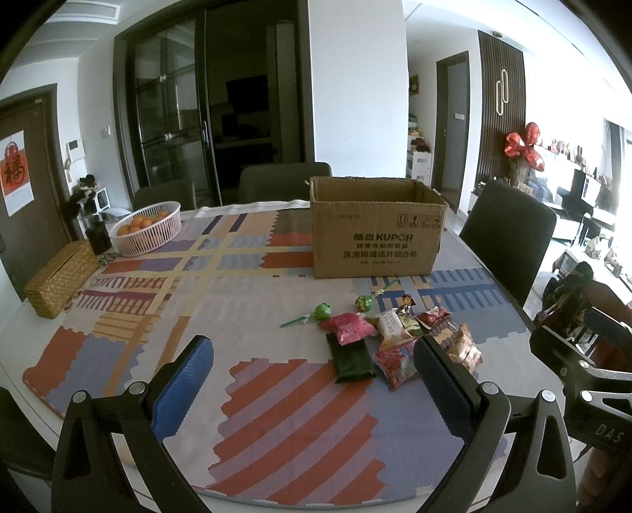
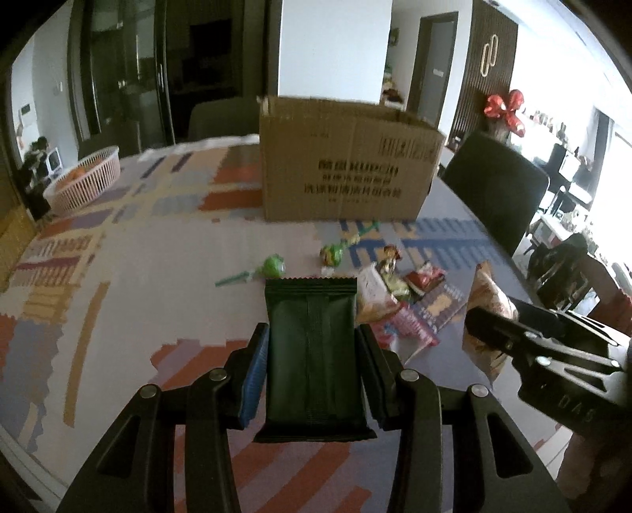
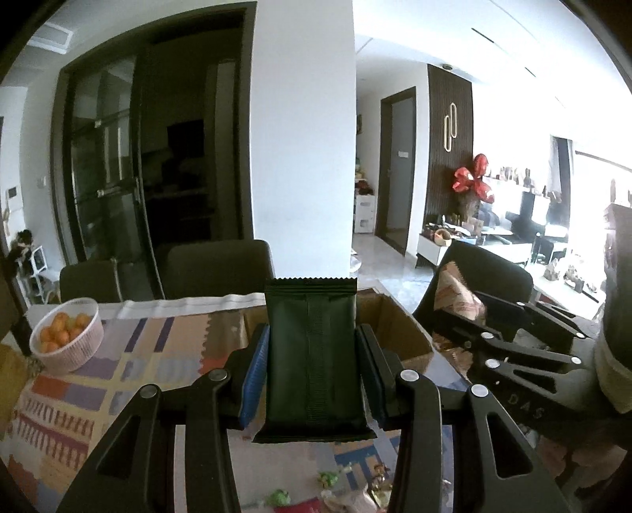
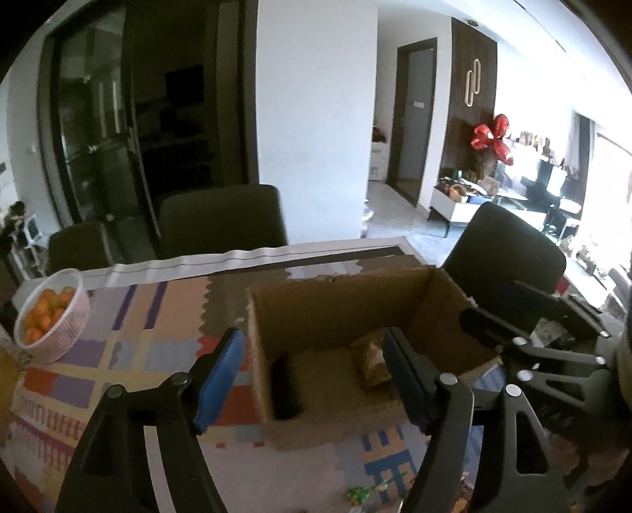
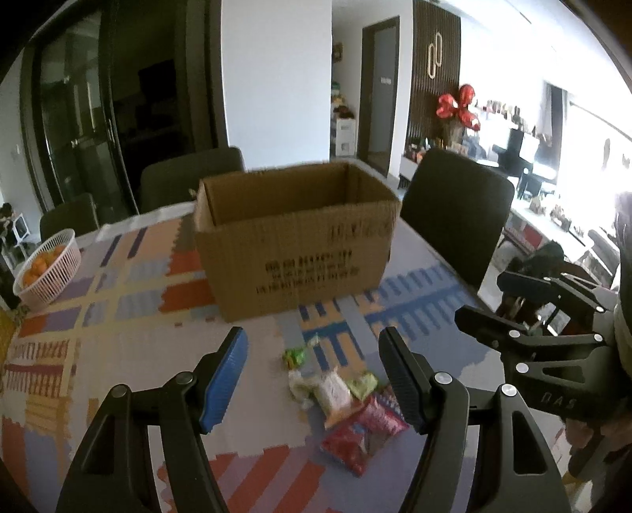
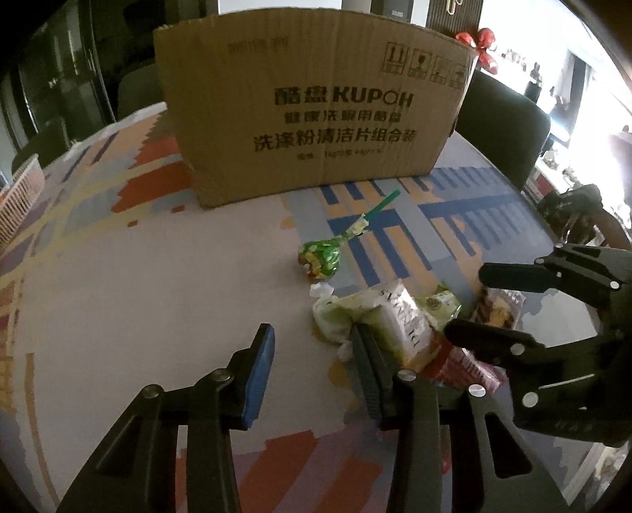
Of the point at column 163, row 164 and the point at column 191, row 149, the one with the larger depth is the point at column 163, row 164.
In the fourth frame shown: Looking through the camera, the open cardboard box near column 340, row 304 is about 0.29 m away.
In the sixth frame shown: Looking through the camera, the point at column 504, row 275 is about 0.12 m away.
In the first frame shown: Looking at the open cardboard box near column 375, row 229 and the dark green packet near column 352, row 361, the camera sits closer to the dark green packet.
